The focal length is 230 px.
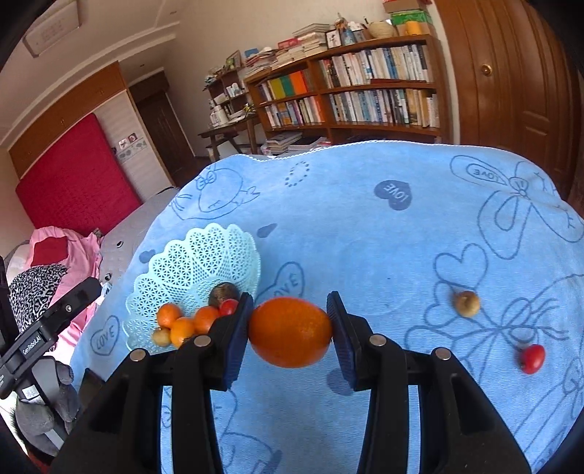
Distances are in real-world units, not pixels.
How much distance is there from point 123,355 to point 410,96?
1468 millimetres

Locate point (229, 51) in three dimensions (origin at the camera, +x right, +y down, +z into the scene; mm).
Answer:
(-709, -2204, 1850)

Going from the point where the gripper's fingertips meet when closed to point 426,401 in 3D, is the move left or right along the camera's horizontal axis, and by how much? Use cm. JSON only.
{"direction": "right", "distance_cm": 4.7}

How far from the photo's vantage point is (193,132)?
4231mm

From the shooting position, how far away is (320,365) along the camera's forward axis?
187 mm

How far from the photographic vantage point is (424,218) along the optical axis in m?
0.268

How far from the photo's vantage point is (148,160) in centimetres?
294.6

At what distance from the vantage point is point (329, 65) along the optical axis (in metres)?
1.115

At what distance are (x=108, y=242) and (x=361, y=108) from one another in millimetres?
2504

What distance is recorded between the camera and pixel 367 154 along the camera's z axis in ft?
1.358

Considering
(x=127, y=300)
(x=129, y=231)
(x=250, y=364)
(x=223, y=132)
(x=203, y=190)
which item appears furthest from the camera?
(x=223, y=132)

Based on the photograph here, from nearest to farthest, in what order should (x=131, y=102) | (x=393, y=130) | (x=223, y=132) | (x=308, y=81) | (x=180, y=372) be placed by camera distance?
1. (x=180, y=372)
2. (x=393, y=130)
3. (x=308, y=81)
4. (x=223, y=132)
5. (x=131, y=102)

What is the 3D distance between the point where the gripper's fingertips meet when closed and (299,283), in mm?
138

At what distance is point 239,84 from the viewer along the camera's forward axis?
205.8cm

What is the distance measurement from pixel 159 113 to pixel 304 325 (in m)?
6.042

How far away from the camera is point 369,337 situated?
7.9 cm

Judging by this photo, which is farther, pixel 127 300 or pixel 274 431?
pixel 127 300

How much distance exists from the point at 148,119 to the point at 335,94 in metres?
4.923

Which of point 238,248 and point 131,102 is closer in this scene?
point 238,248

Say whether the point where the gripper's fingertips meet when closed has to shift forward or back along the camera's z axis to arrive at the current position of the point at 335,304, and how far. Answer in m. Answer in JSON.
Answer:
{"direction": "back", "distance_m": 0.023}

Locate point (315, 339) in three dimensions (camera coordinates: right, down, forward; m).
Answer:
(0.012, 0.046, 0.096)

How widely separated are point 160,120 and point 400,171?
5845mm

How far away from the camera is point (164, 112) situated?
4.255 metres

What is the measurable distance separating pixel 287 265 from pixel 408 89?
1.210 metres

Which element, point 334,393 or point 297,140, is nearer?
point 334,393

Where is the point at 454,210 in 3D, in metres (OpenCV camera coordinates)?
(0.236, -0.043, 0.258)

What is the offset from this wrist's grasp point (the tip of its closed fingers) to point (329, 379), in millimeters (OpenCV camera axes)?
(35, 89, 44)
